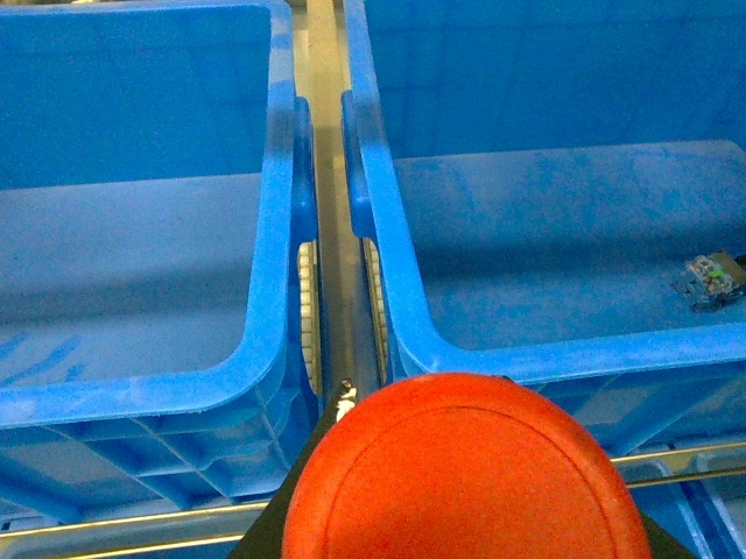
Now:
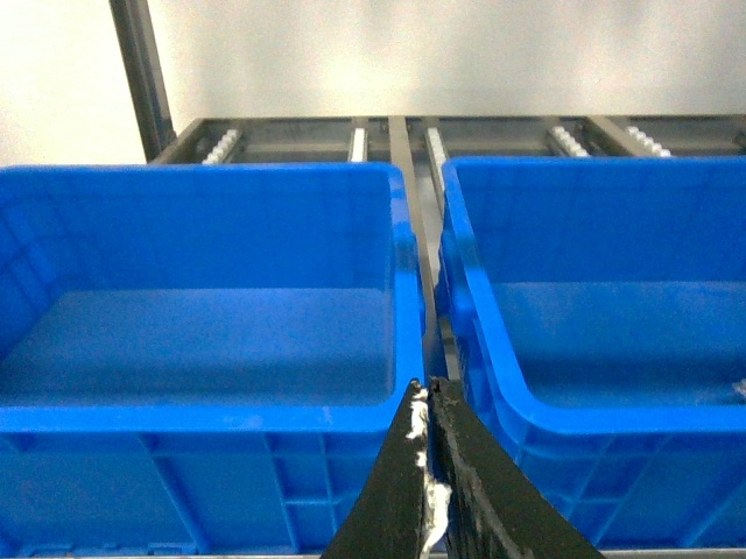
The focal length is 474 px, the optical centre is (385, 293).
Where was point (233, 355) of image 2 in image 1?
[109, 268]
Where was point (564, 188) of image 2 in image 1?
[508, 25]
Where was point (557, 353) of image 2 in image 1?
[498, 238]
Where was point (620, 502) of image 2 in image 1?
hidden
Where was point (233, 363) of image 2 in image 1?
[109, 278]
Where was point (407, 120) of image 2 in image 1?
out of view
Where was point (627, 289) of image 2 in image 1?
[581, 156]
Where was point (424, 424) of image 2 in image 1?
on the gripper
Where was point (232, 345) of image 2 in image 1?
[107, 255]
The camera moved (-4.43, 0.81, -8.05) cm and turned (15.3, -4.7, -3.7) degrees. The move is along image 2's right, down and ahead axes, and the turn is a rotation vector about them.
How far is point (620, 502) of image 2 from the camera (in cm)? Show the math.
Same point in image 1: hidden, so can't triangulate
Depth ~ 27.1 cm
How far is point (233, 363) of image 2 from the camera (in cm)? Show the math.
Same point in image 1: (109, 278)
Lens distortion: small
Corrected for the turn = (109, 278) rotated by (-15.3, 4.7, 3.7) degrees = (151, 388)
Disparity in x = 151 - 233 = -82 px
Pixels from centre = 151 - 385 = -234 px
Depth = (focal length * move right - pixels from centre * move ahead) / disparity = (474 * (-4.43) - (-234) * (-8.05)) / (-82) = (-2099.82 - 1883.7) / (-82) = -3983.52 / (-82) = 48.6 cm
